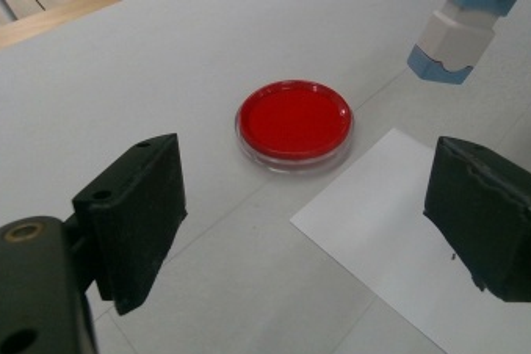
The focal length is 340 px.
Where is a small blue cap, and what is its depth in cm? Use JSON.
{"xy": [428, 68], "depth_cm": 15.2}
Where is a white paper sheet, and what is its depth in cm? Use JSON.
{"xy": [362, 220], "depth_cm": 19.6}
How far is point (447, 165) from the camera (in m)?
0.079
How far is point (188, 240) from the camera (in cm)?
19.0
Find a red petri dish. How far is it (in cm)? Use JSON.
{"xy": [293, 121], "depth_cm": 23.0}
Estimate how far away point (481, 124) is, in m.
0.241
